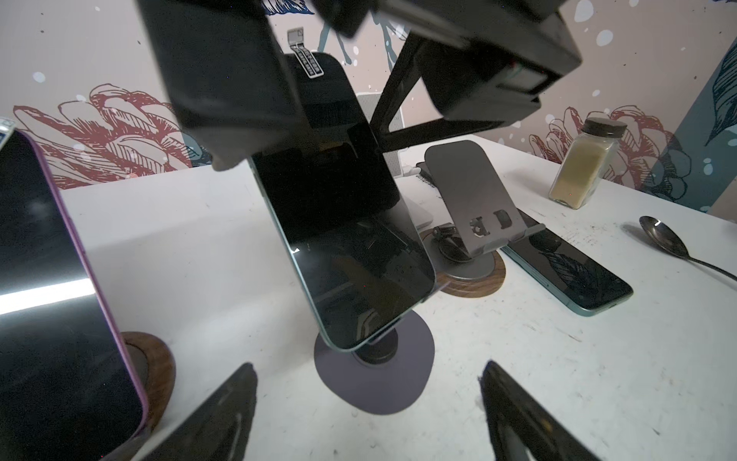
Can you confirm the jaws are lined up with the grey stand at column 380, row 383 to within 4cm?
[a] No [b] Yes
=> a
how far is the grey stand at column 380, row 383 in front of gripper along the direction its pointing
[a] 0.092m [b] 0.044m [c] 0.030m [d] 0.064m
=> b
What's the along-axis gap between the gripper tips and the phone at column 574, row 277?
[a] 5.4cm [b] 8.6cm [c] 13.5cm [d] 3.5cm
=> c
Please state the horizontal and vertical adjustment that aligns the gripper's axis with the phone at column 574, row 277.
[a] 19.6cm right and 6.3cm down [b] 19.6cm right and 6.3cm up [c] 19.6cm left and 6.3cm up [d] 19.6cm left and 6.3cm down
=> a
